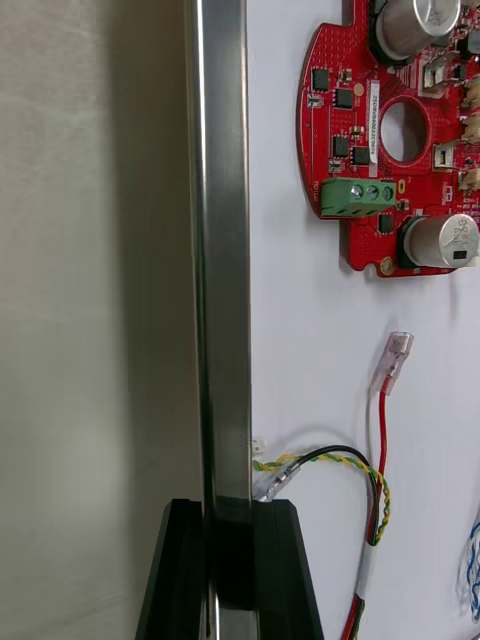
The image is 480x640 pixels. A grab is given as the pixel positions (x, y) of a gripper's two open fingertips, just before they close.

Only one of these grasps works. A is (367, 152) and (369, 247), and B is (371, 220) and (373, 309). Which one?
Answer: A

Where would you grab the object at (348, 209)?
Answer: [[358, 250], [365, 147]]

